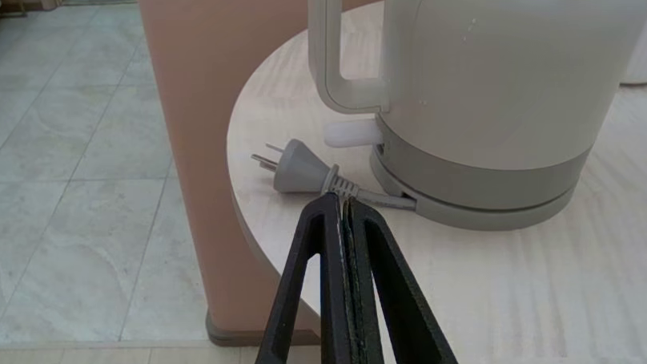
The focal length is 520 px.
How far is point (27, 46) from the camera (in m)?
2.211
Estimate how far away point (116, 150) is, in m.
1.677
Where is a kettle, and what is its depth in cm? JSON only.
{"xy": [516, 16], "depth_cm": 24.8}
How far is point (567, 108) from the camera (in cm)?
27.5
